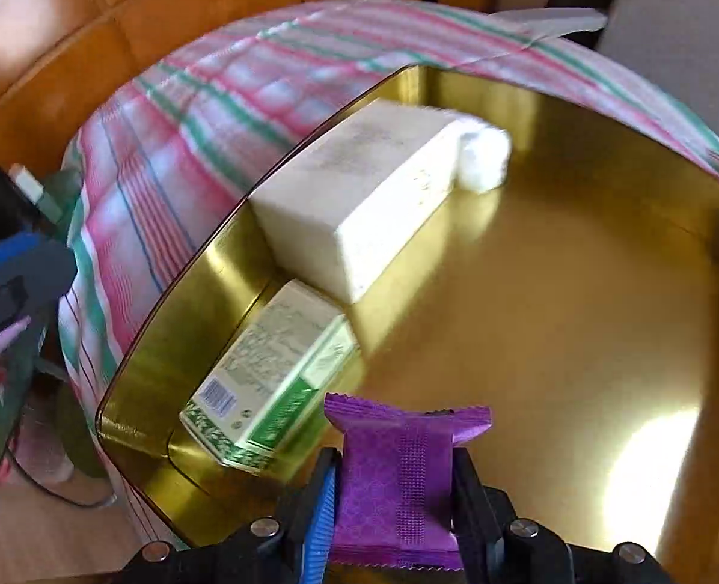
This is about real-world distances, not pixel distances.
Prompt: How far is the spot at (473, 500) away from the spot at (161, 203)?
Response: 28.0 centimetres

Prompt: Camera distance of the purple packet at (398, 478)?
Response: The depth is 9.2 centimetres.

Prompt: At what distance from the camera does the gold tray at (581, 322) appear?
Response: The depth is 15.6 centimetres.

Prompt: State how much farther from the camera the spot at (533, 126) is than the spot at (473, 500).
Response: Around 13.0 centimetres deeper.

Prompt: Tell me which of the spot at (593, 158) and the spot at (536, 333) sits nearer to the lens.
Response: Pretty sure it's the spot at (536, 333).

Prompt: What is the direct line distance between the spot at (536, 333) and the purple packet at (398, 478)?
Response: Best guess: 10.2 centimetres.

